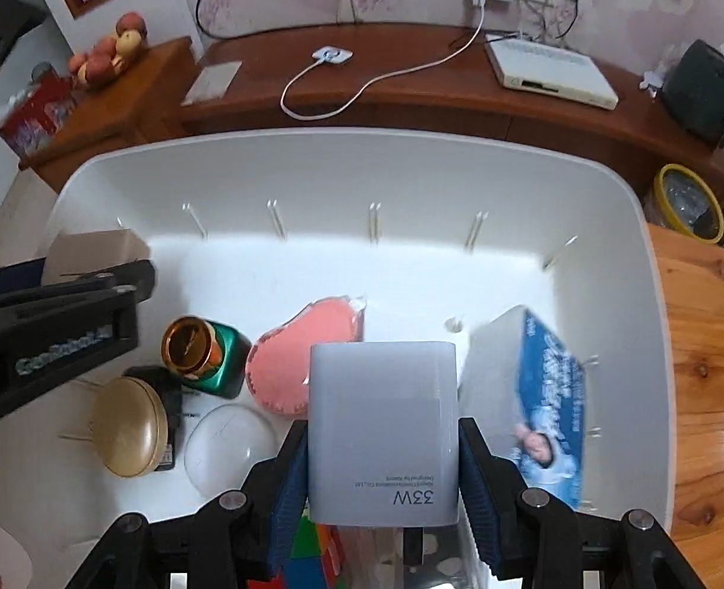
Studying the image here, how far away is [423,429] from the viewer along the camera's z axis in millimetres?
91

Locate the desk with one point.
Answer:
(723, 365)

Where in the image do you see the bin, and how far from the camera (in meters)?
(641, 246), 0.123 meters

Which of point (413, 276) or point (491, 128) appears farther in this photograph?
point (491, 128)

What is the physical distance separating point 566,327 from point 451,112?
69.0 centimetres

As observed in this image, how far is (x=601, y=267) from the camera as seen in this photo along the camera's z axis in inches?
6.03

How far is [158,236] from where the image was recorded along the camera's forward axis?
223 mm

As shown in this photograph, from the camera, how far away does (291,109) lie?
2.425ft

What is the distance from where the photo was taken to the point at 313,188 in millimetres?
182

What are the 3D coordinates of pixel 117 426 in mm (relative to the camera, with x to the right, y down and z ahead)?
(-123, 61, 144)

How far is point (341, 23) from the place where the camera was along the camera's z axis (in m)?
0.851

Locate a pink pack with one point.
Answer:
[302,360]

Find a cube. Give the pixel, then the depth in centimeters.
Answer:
[299,585], 10.3 centimeters

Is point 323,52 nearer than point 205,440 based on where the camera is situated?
No

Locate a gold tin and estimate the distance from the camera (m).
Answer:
(126, 434), 0.142 m

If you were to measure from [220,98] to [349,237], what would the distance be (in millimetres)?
752

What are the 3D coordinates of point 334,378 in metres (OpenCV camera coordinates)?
(-0.008, 0.023, 0.098)

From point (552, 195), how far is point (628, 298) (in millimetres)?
62

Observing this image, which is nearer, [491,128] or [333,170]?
[333,170]

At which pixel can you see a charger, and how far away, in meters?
(382, 424), 0.092 meters

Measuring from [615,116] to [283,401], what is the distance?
96.5 centimetres

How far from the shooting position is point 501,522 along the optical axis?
6.1 centimetres

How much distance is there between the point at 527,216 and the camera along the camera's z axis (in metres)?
0.178
